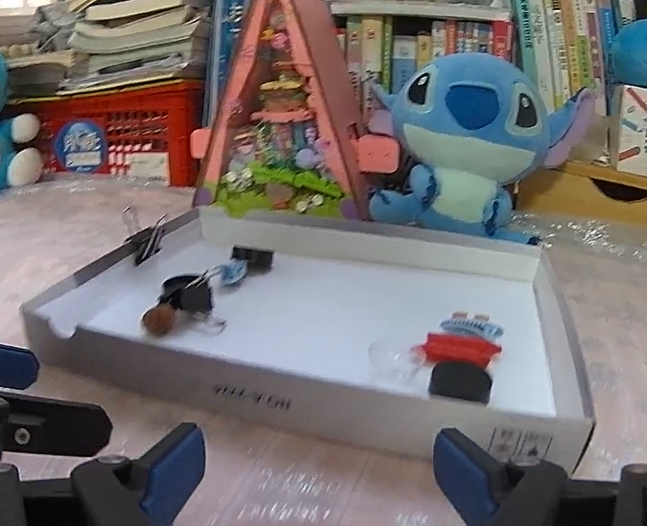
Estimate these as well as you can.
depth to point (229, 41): 59.2 centimetres.
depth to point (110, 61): 61.4 centimetres.
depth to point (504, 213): 46.0 centimetres.
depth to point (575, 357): 25.2 centimetres.
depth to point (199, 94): 62.1 centimetres.
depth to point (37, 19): 69.5 centimetres.
